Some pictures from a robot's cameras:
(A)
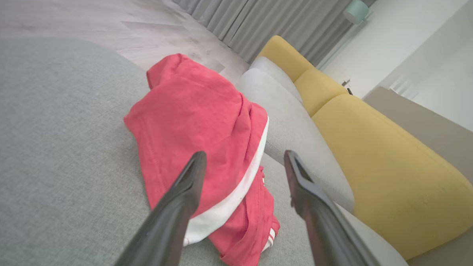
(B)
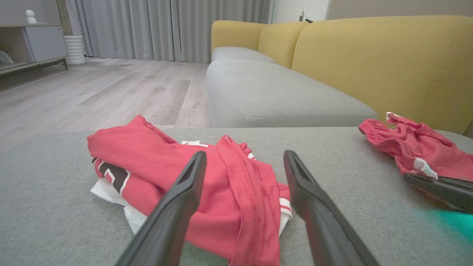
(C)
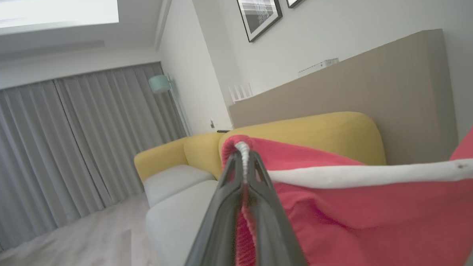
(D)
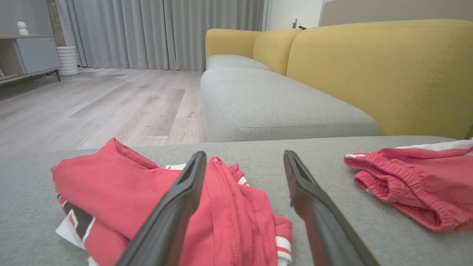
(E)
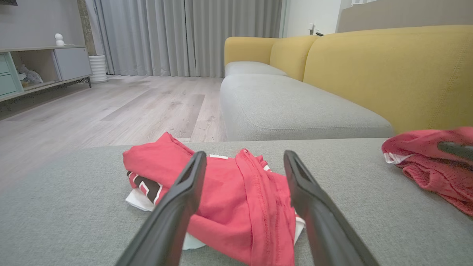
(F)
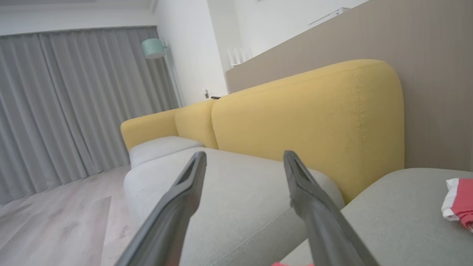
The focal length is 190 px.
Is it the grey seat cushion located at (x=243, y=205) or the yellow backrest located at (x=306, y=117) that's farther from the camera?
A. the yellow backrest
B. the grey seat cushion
A
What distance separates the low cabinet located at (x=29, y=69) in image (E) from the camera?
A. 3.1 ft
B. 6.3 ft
B
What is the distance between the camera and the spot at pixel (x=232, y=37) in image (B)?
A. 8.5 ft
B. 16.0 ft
A
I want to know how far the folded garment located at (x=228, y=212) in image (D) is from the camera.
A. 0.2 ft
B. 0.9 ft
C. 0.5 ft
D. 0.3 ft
C
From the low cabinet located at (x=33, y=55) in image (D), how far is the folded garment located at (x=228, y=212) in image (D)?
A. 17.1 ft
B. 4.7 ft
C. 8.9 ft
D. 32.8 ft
C
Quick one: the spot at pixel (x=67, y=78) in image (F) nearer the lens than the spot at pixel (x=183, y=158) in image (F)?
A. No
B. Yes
A
